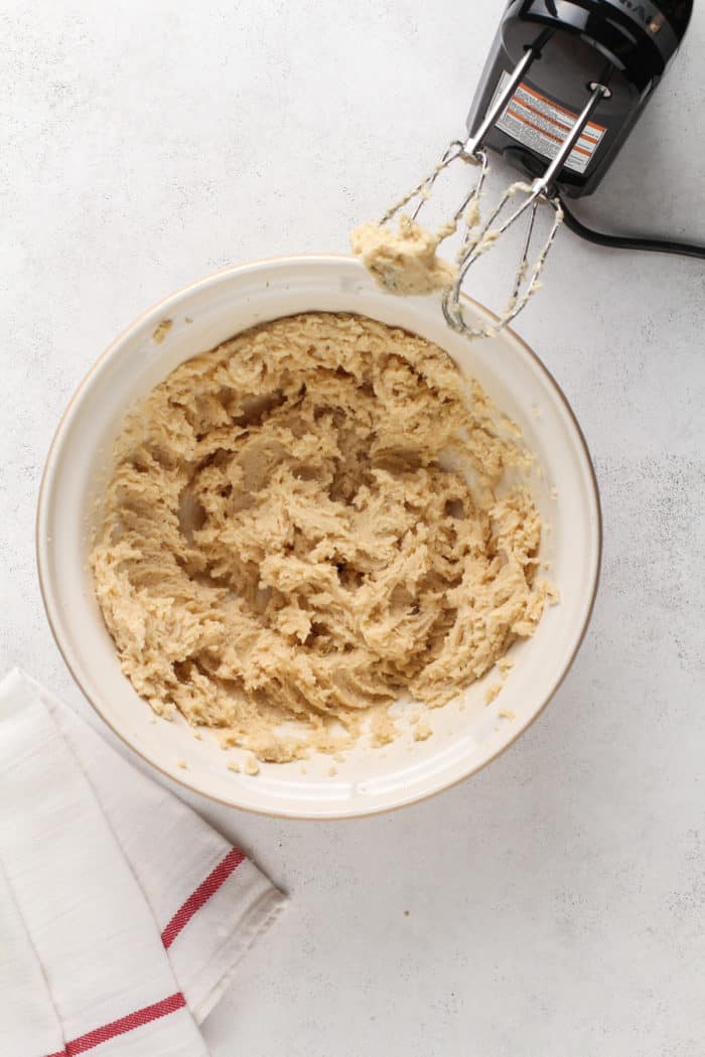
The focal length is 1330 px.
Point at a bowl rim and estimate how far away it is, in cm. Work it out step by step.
Position in the image: (47, 591)
Edges: (64, 409), (559, 689)
Apparent size = √((559 - 64)² + (689 - 409)²) = 569 px
Actual size ≈ 27.3 cm
Distance = focal length × actual size / apparent size = 1330 × 27.3 / 569 = 63.8 cm
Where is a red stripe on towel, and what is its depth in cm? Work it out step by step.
Position in the image: (201, 895)
Edges: (162, 942), (240, 851)
Apparent size = √((240 - 162)² + (942 - 851)²) = 120 px
Actual size ≈ 6.9 cm
Distance = focal length × actual size / apparent size = 1330 × 6.9 / 120 = 76.5 cm
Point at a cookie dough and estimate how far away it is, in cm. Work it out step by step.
Position in the image: (313, 535)
Edges: (116, 646), (507, 424)
Apparent size = √((507 - 116)² + (646 - 424)²) = 450 px
Actual size ≈ 24.0 cm
Distance = focal length × actual size / apparent size = 1330 × 24.0 / 450 = 70.9 cm
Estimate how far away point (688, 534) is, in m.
0.740
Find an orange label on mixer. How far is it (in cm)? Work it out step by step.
Position in the image: (547, 126)
Edges: (495, 96), (594, 154)
Apparent size = √((594 - 495)² + (154 - 96)²) = 115 px
Actual size ≈ 5.7 cm
Distance = focal length × actual size / apparent size = 1330 × 5.7 / 115 = 65.9 cm
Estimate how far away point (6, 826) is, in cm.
74.9
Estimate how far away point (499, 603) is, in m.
0.681
